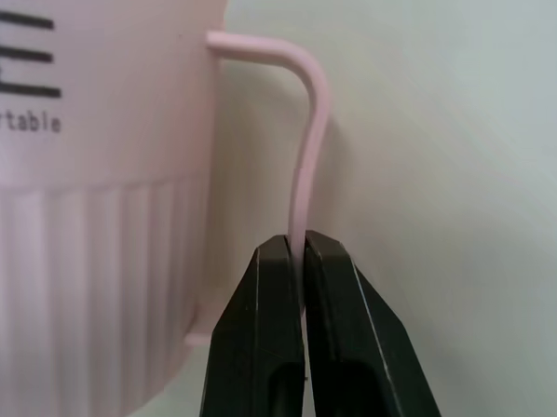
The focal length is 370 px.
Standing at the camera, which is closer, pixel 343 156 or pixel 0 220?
pixel 0 220

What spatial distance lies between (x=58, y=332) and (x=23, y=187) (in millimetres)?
28

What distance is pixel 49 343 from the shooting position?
6.8 cm

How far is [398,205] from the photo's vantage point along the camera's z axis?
110mm

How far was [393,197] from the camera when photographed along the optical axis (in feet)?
0.362

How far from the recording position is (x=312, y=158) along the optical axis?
9.2 cm

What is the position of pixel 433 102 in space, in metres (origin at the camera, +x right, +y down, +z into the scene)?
(0.045, -0.031, 0.107)

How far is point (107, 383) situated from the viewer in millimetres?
74

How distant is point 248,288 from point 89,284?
0.099 ft

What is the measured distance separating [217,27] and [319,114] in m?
0.030

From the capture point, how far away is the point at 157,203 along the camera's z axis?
0.074 m

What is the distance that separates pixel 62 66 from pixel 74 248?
32 mm

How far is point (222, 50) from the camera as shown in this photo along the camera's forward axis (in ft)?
0.265

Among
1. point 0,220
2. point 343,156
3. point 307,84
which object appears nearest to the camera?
point 0,220

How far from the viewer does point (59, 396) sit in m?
0.070

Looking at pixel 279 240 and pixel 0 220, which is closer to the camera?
pixel 0 220

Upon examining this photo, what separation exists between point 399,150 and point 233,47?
0.057 meters

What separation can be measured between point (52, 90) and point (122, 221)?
2.5 centimetres

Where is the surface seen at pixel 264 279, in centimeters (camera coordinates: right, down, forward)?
(-0.3, 1.4, 7.3)

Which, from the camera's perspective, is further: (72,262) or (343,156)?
(343,156)

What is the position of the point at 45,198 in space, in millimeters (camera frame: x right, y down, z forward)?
(-40, -2, 62)

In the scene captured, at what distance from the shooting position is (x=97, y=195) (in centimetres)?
6.6

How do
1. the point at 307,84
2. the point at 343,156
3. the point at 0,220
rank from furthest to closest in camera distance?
the point at 343,156
the point at 307,84
the point at 0,220
